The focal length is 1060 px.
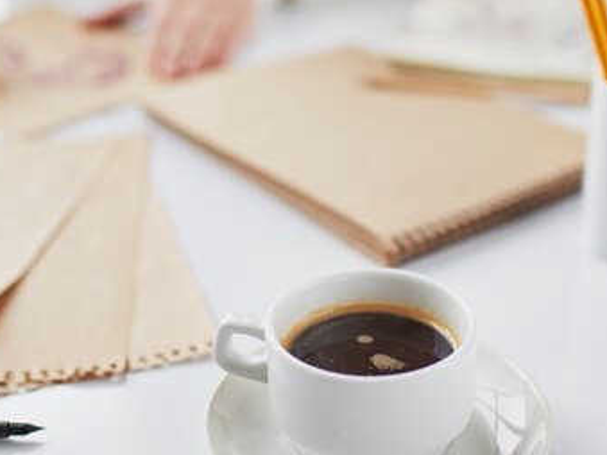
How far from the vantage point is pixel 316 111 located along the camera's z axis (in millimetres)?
885

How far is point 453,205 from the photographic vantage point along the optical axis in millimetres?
725

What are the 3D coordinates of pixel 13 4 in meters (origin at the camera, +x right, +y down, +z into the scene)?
(-0.33, -0.26, 1.21)

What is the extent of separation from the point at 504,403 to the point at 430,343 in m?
0.06

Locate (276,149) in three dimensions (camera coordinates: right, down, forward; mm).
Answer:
(-21, -60, 818)

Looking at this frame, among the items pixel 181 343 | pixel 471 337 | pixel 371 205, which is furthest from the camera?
pixel 371 205

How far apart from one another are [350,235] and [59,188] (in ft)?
0.75

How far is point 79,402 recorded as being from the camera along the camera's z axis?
0.57m

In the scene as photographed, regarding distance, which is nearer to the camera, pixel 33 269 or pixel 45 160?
pixel 33 269

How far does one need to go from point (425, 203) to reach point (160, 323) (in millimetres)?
207

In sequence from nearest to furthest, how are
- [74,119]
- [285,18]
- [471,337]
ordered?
[471,337]
[74,119]
[285,18]

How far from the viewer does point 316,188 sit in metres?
0.75

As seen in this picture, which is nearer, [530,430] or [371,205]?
[530,430]

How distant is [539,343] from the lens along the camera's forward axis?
611 mm

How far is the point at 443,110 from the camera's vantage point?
0.88 meters

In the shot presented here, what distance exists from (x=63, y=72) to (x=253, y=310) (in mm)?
469

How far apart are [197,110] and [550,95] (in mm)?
300

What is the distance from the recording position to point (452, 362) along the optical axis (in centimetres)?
46

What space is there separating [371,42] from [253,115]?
0.24m

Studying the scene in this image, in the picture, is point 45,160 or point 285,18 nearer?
point 45,160

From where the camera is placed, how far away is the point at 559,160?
78 cm

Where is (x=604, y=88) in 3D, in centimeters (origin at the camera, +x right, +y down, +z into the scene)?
(19, -9, 66)

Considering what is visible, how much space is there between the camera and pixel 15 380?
0.58 metres
